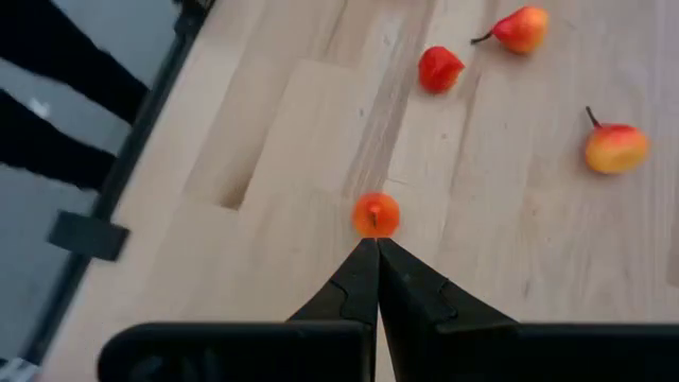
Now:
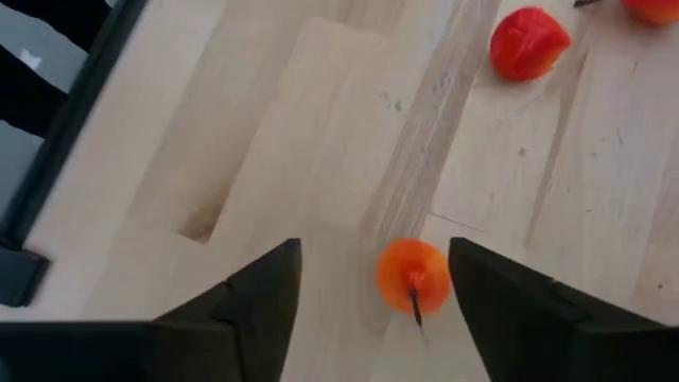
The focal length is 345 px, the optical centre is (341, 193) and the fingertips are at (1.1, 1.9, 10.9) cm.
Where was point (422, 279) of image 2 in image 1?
[379, 210]
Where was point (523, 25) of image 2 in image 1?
[433, 58]
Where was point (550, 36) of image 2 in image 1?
[450, 64]
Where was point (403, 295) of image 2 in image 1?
[368, 225]
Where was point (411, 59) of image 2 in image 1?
[368, 82]
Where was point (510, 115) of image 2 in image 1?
[434, 113]
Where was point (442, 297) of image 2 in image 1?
[394, 226]
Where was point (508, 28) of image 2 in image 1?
[425, 60]
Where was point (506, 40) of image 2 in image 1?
[424, 68]
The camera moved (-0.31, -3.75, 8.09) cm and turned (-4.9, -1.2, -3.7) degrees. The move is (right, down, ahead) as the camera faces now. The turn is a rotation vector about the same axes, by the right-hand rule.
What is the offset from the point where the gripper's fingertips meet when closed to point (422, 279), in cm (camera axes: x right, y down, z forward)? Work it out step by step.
In image 1: (379, 210)
Lens distortion: small
With the camera's turn undone = (379, 210) rotated by (4.9, 1.2, 3.7) degrees = (386, 183)
Disparity in y = 183 - 279 = -96 px
Pixels from centre = 183 - 193 = -10 px
Depth = (focal length * move down - pixels from centre * move ahead) / disparity = (345 * (-3.75) - (-10) * 8.09) / (-96) = (-1293.75 - (-80.9)) / (-96) = -1212.85 / (-96) = 12.6 cm
Right of the camera = (x - centre x) * depth / focal length = (422 - 341) * 12.6 / 345 = 3.0 cm
Down from the camera = (y - centre y) * depth / focal length = (279 - 193) * 12.6 / 345 = 3.1 cm
Offset = (right, down, depth) - fingertips = (3.0, 3.1, 12.6) - (1.1, 1.9, 10.9) = (1.9, 1.2, 1.7) cm
Would closing now pinch that exact spot? maybe
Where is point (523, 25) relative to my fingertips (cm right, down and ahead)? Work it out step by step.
In image 1: (433, 58)
Lens distortion: small
With the camera's turn undone = (433, 58) rotated by (4.9, 1.2, 3.7) degrees = (454, 29)
Disparity in x = 454 - 523 = -69 px
Pixels from centre = 454 - 341 = 113 px
Depth = (focal length * move right - pixels from centre * move ahead) / disparity = (345 * (-0.31) - 113 * 8.09) / (-69) = (-106.95 - 914.17) / (-69) = -1021.12 / (-69) = 14.8 cm
Right of the camera = (x - centre x) * depth / focal length = (523 - 341) * 14.8 / 345 = 7.8 cm
Down from the camera = (y - centre y) * depth / focal length = (25 - 193) * 14.8 / 345 = -7.2 cm
Offset = (right, down, depth) - fingertips = (7.8, -7.2, 14.8) - (1.1, 1.9, 10.9) = (6.7, -9.1, 3.9) cm
Would closing now pinch that exact spot? no
